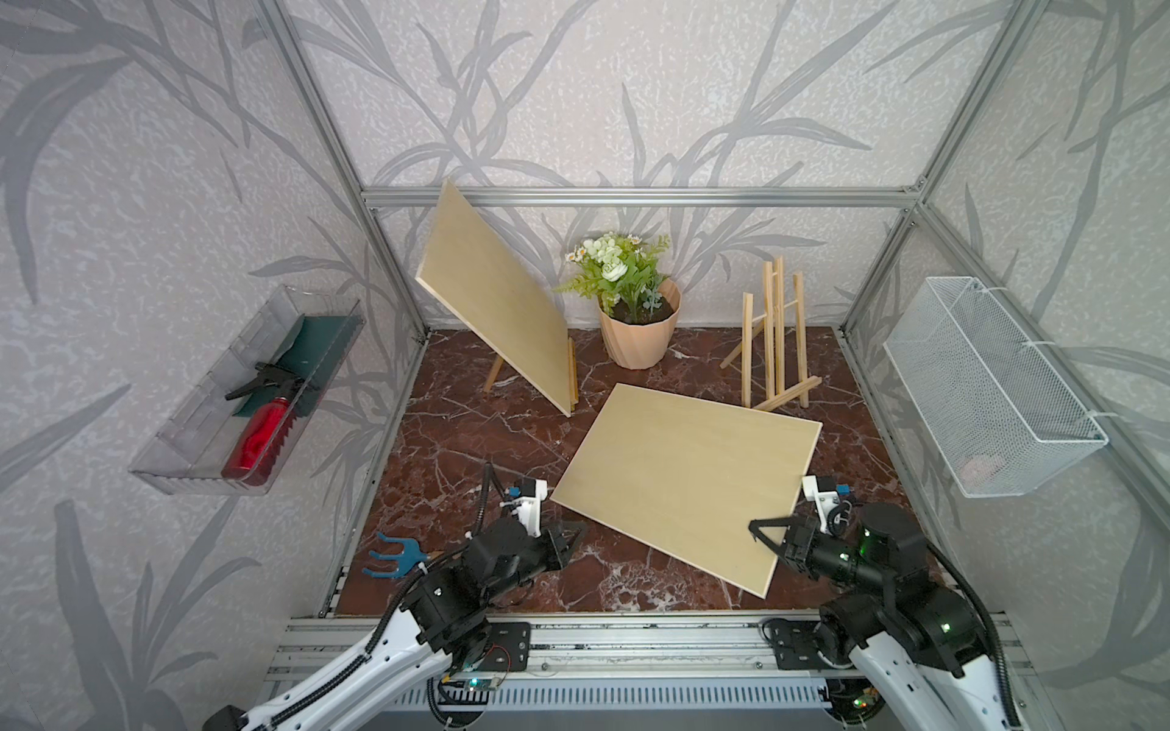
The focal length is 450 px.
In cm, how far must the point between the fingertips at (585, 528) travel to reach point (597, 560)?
11.6
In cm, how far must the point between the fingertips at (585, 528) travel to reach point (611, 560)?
12.2
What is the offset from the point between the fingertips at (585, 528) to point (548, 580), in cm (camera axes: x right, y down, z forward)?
-7.2, 11.4, 5.0
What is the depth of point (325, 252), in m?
0.89
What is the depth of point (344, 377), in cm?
94.6
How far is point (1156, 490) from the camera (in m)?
0.54
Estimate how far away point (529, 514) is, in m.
0.71
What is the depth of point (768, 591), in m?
0.64
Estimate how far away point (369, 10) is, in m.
0.73
